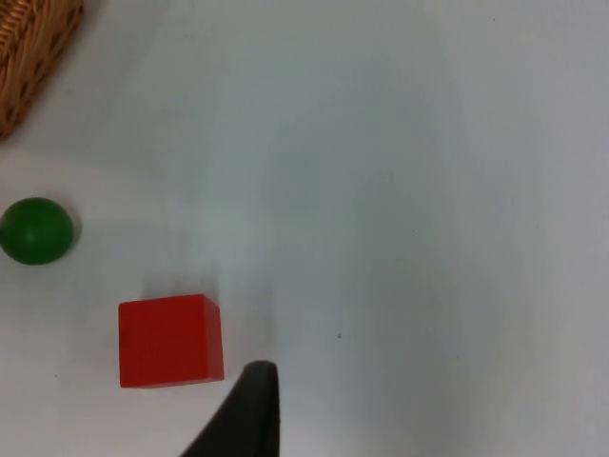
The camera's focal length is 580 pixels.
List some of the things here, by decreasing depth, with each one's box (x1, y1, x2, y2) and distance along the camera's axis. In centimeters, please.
- green ball: [0, 198, 74, 265]; 36.5 cm
- red cube: [119, 294, 224, 387]; 32.9 cm

